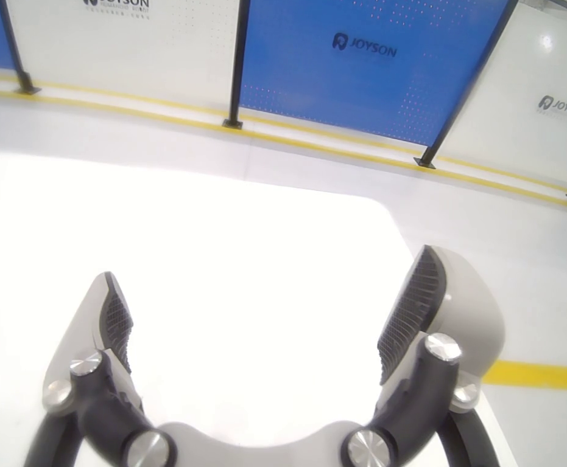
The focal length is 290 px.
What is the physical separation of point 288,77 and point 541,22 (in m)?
1.522

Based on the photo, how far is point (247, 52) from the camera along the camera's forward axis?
72.87 inches

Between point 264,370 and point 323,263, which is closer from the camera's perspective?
point 264,370

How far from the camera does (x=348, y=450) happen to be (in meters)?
0.055

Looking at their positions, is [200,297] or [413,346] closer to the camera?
[413,346]

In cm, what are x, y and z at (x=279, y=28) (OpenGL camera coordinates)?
(-2.5, 119.3, -177.0)

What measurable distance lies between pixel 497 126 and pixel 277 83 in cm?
156.3

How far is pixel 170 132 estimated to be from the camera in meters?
1.876

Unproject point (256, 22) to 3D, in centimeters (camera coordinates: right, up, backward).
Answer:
(-16.3, 122.3, -175.4)

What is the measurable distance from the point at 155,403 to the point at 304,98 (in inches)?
83.01

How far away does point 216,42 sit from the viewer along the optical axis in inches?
72.15

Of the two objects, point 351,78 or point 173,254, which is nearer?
point 173,254

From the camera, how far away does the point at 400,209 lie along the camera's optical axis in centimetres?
176.1

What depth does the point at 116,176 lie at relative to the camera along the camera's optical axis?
1.217 ft

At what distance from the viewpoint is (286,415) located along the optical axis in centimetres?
19.4

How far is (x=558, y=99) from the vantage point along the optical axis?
197.6cm

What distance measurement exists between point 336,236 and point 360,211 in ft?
0.254

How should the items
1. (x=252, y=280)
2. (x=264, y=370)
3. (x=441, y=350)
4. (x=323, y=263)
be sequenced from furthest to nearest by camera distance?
(x=323, y=263) > (x=252, y=280) > (x=264, y=370) > (x=441, y=350)

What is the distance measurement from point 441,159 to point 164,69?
6.811ft

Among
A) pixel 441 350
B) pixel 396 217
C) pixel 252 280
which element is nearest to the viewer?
pixel 441 350

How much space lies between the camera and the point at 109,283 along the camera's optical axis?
102mm

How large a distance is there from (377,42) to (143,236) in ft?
6.614

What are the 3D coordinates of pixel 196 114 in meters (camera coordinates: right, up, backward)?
(-0.622, 0.841, -2.099)
